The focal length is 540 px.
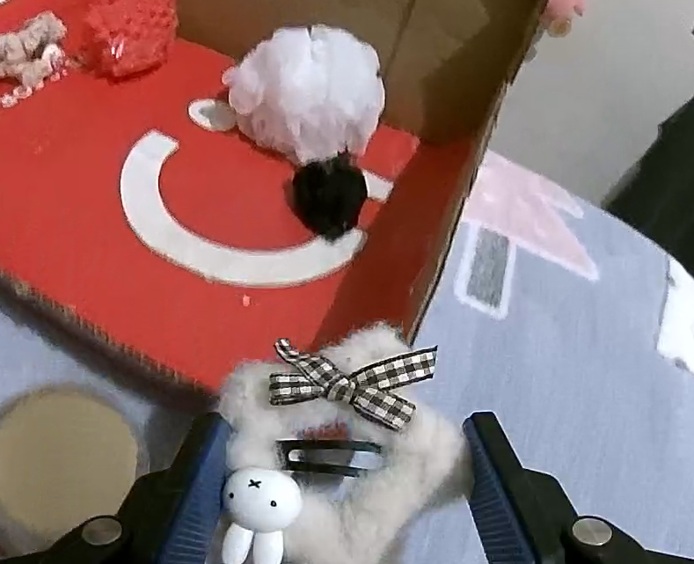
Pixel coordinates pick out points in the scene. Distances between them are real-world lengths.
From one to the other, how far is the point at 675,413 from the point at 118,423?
289 millimetres

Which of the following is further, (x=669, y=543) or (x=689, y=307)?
(x=689, y=307)

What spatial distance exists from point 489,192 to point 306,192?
0.464ft

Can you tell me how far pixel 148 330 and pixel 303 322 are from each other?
2.60 inches

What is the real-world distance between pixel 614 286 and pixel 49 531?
0.335m

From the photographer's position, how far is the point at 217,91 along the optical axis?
0.338 metres

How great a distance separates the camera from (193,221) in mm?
254

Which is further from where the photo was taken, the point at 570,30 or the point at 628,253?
the point at 570,30

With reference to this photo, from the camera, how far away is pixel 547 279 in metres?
0.308

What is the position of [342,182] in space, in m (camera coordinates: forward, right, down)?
(0.256, -0.002, -0.047)

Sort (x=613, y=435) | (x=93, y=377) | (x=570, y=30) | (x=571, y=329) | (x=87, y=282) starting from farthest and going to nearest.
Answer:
(x=570, y=30) > (x=571, y=329) > (x=613, y=435) > (x=87, y=282) > (x=93, y=377)

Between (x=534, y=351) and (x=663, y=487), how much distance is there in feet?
0.334

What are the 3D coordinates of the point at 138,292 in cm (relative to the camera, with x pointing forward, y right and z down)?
(21.8, -8.8, 0.4)

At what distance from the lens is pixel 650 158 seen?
1.108m

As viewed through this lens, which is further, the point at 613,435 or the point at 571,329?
the point at 571,329

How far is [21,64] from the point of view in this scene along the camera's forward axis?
279mm

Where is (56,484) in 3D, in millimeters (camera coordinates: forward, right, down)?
(96, -60, 42)

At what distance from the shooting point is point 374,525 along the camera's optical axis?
0.333 ft

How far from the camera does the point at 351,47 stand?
0.291 metres

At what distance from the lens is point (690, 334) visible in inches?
12.61

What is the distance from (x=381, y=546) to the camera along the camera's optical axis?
10.1 cm

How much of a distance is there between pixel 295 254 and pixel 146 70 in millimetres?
188

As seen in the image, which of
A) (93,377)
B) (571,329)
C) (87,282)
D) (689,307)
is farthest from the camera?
(689,307)
